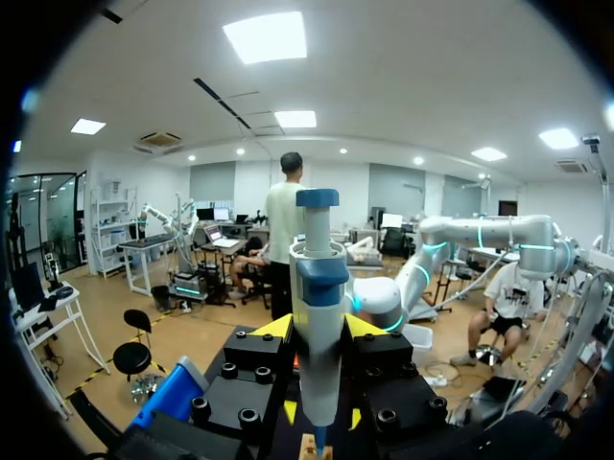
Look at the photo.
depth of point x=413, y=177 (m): 5.173
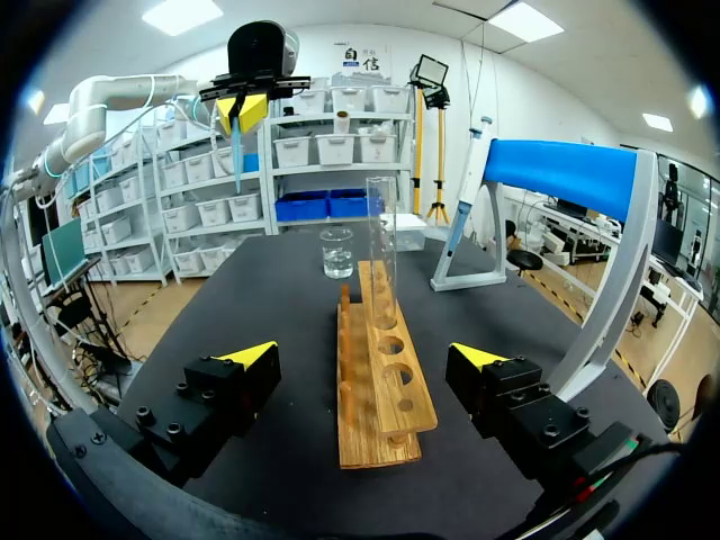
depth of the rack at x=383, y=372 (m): 0.155
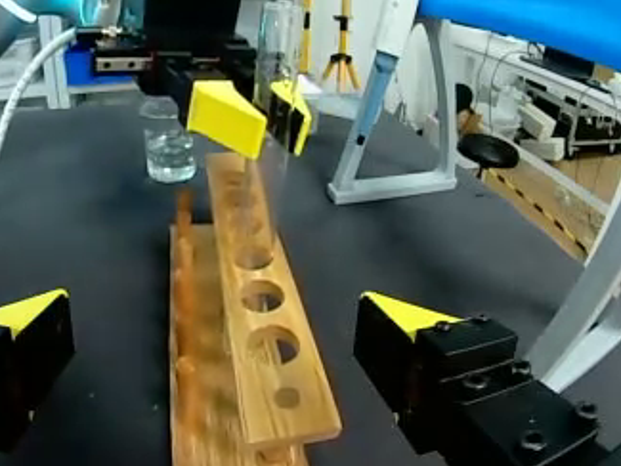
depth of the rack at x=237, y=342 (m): 0.164
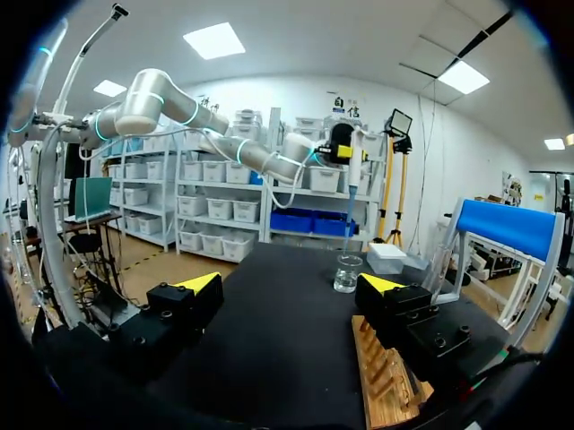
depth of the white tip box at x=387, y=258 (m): 0.516
